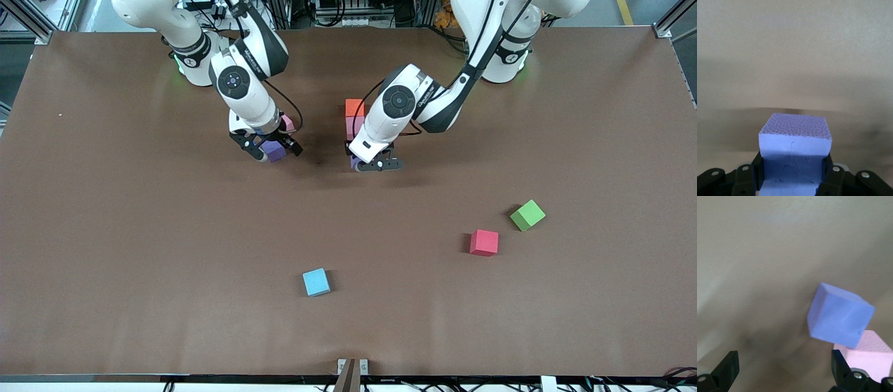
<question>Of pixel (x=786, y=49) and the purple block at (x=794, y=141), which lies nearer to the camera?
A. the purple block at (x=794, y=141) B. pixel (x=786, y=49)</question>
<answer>A. the purple block at (x=794, y=141)</answer>
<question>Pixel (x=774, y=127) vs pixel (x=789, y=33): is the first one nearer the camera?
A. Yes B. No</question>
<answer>A. Yes</answer>
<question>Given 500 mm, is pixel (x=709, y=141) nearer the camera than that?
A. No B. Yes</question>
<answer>B. Yes</answer>
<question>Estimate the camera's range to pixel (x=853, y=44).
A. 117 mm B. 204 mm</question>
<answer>B. 204 mm</answer>
